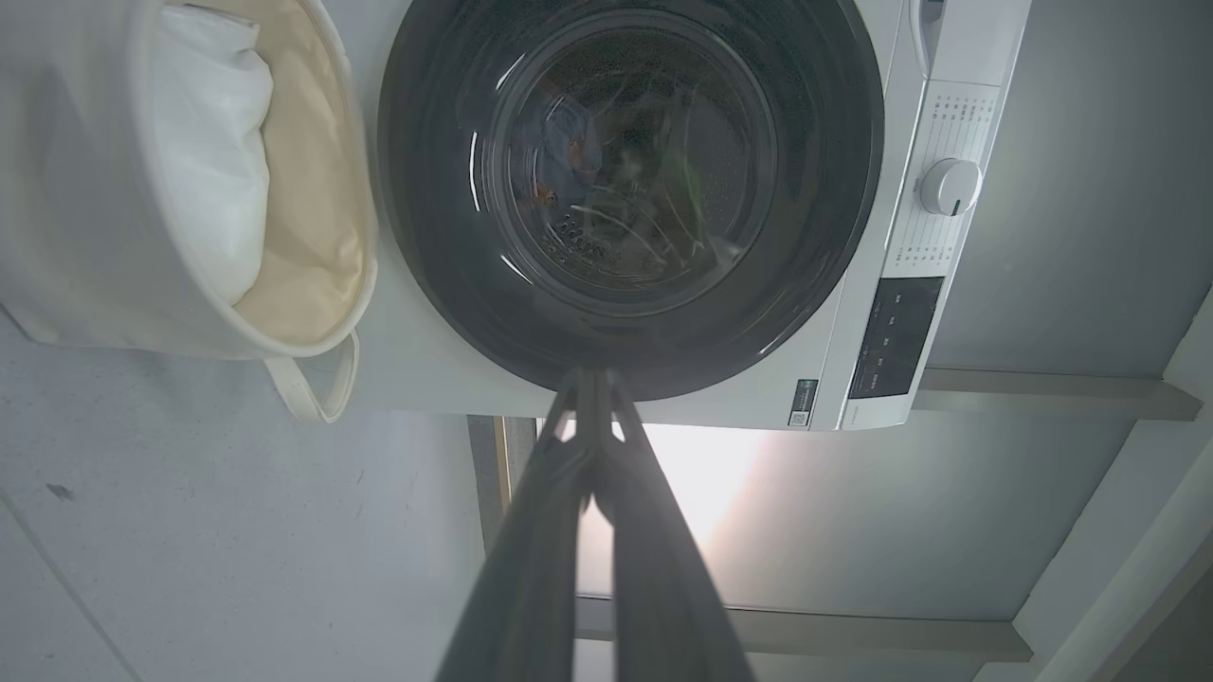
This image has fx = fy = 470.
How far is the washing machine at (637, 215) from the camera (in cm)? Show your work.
Actual size ≈ 60.8 cm
Edge pixels: (380, 215), (971, 215)
Size in the image = 971 − 380 = 591 px
Depth = focal length × actual size / size in the image = 470 × 60.8 / 591 = 48.4 cm
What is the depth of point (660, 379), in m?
0.523
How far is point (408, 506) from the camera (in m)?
1.102
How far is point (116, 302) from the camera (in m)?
0.327
